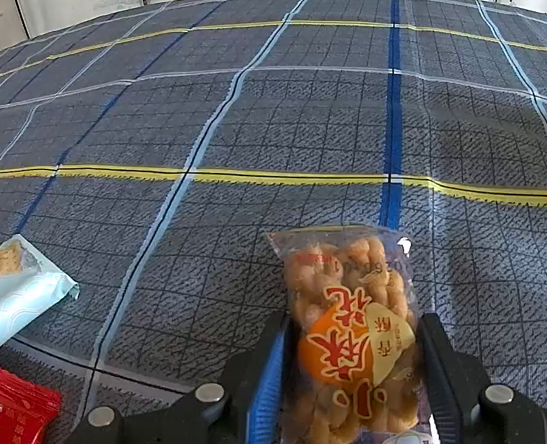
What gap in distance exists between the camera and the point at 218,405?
0.247 feet

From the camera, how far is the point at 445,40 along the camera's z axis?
0.886ft

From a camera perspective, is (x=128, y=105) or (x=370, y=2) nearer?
(x=128, y=105)

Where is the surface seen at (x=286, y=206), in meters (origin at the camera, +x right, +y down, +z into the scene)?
(0.006, -0.007, 0.166)

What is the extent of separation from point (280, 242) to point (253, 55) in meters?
0.194

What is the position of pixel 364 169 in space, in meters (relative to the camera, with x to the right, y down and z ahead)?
(0.043, -0.025, 0.174)

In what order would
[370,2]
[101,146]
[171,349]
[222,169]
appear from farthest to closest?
[370,2], [101,146], [222,169], [171,349]

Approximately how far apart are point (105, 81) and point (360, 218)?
27.0cm

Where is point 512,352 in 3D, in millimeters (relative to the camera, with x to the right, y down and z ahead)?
(80, 46, 103)

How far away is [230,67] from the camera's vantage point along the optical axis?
269mm

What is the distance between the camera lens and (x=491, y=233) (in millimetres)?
138

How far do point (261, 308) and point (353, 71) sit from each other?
0.595ft

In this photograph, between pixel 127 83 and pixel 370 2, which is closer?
pixel 127 83

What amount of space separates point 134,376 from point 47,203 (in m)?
0.131

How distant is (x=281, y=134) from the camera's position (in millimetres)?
201

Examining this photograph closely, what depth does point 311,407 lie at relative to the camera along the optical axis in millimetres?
96

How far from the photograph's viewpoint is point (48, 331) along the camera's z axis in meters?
0.142

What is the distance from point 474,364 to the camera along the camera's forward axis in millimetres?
78

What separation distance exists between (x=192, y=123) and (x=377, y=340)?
0.574ft

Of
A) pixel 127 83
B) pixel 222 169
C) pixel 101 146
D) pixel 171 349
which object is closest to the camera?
pixel 171 349

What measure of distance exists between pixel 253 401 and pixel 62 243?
14.8 cm

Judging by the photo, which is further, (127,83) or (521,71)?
(127,83)

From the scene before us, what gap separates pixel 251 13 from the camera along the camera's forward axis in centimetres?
35.7
